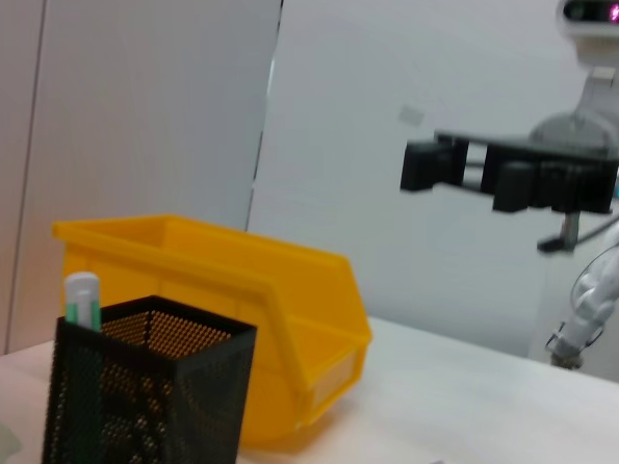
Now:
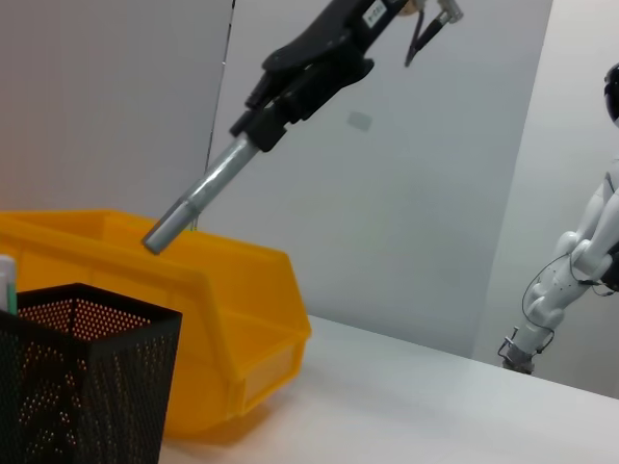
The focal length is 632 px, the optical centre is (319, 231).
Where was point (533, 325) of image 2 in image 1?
[582, 318]
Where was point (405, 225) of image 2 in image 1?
[458, 222]
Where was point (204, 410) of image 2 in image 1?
[273, 419]
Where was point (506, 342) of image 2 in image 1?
[553, 336]
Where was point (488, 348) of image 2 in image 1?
[534, 340]
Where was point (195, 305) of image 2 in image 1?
[263, 314]
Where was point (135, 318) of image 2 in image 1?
[215, 332]
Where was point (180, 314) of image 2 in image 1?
[255, 328]
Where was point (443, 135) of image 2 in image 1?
[498, 130]
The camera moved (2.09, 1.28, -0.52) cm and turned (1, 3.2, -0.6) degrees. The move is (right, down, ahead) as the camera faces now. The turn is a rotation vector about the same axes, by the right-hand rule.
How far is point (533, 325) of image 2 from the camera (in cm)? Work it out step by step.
In image 1: (582, 318)
Lens distortion: small
Corrected for the turn = (582, 318) rotated by (-1, -3.2, 0.6) degrees = (541, 330)
Parallax in x = 541 - 533 = 8 px, too small to triangulate
Estimated depth ≈ 195.5 cm
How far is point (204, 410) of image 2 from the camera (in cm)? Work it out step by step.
In image 1: (273, 419)
Lens distortion: small
Corrected for the turn = (273, 419) rotated by (-1, -3.2, 0.6) degrees = (235, 432)
Parallax in x = 235 - 204 = 31 px
Pixels from centre = 235 - 319 = -84 px
Depth = (focal length × move right - pixels from centre × move ahead) / parallax = (632 × 2.09 - (-84) × (-0.52)) / 31 = (1320.88 - 43.68) / 31 = 1277.2 / 31 = 41.2 cm
